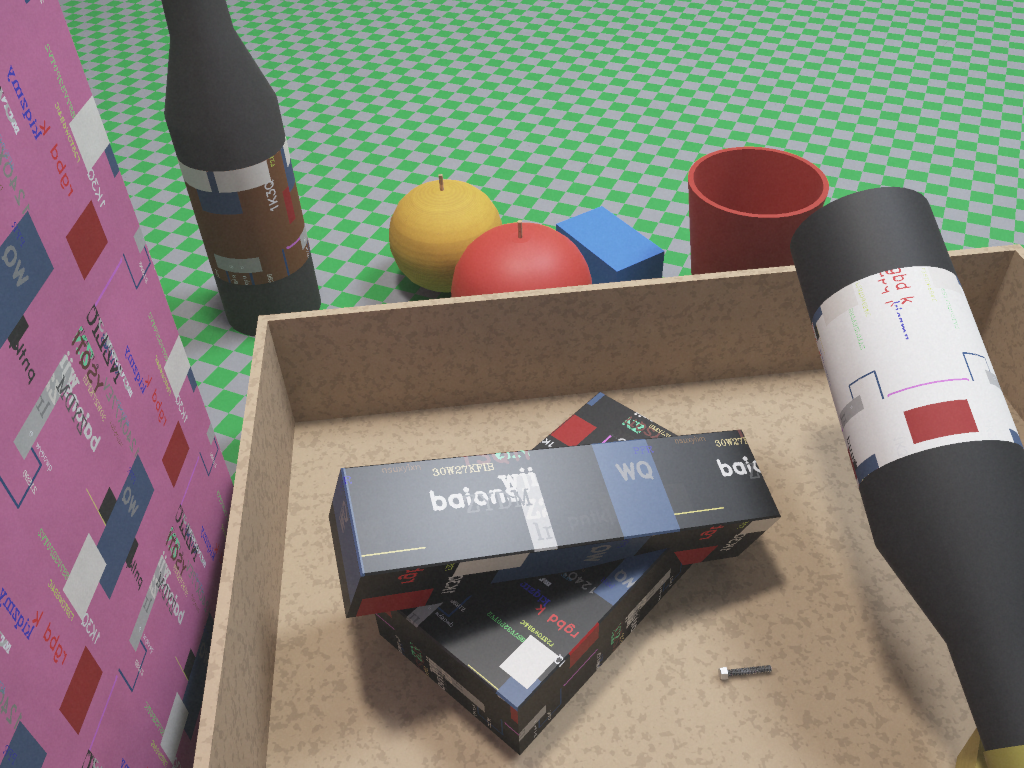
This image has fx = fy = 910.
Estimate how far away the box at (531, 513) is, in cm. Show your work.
Real span ≈ 18.7 cm
Endpoints: (333, 544), (762, 477)
Apparent span = √((762 − 333)² + (544 − 477)²) = 434 px
Depth = focal length × real span ÷ apparent span = 910 × 18.7 ÷ 434 = 39.2 cm
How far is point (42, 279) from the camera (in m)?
0.24
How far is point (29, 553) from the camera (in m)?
0.23
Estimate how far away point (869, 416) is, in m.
0.35
